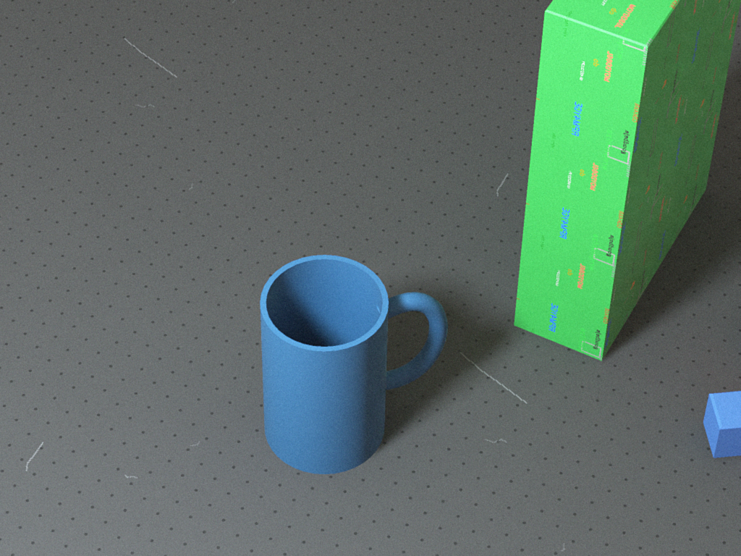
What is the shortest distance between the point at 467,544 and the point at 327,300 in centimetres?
14.8

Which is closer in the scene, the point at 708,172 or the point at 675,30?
the point at 675,30

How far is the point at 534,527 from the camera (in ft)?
3.724

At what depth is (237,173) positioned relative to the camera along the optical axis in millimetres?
1307

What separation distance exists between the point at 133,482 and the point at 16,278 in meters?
0.165

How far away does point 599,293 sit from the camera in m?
1.174

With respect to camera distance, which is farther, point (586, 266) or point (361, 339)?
point (586, 266)

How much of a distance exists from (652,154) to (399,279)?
0.188 metres

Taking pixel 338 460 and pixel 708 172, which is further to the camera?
pixel 708 172

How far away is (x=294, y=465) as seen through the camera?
45.54 inches

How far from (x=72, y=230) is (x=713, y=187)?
38.4 centimetres

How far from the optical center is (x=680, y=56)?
110.8 centimetres

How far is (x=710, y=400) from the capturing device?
116.1 cm

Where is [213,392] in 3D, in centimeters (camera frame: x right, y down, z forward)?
(-8.7, 6.3, 119.3)

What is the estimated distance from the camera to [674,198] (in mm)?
1228

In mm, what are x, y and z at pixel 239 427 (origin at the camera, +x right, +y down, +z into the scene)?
(-71, 81, 1177)

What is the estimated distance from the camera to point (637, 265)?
3.949 feet
